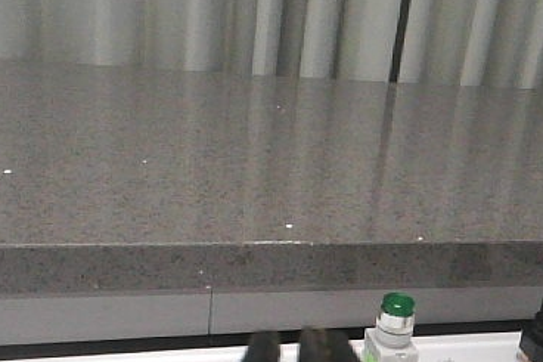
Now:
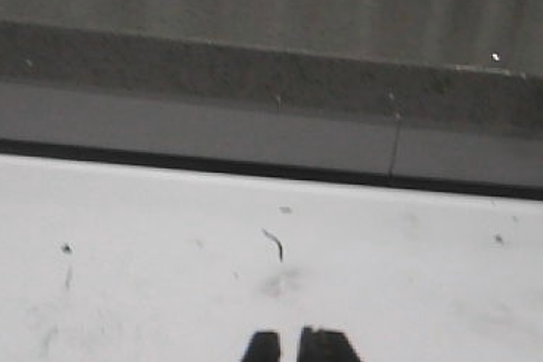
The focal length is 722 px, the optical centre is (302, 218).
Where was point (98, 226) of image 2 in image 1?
out of view
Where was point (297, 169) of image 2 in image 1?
[121, 343]
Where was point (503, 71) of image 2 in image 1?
[295, 241]
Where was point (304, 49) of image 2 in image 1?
[114, 240]
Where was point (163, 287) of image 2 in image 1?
out of view
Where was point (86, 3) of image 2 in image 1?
out of view
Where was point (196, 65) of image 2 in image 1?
[12, 266]
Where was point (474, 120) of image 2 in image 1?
[275, 282]
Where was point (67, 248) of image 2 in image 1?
out of view
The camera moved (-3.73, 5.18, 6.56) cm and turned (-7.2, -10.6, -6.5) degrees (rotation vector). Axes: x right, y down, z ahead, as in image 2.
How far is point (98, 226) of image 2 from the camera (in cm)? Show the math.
Match in image 1: out of view, so can't triangulate
Estimated depth ≈ 45.6 cm
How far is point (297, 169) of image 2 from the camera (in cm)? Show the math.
Match in image 1: (121, 343)
Lens distortion: small
Corrected for the turn = (121, 343) rotated by (7.2, 10.6, 6.5) degrees = (252, 236)
Disparity in y = 236 − 169 = 67 px
Pixels from centre = 236 − 218 = 18 px
Depth = (focal length × move down − pixels from centre × move ahead) / disparity = (722 × 5.18 − 18 × 6.56) / 67 = (3739.96 − 118.08) / 67 = 3621.88 / 67 = 54.1 cm
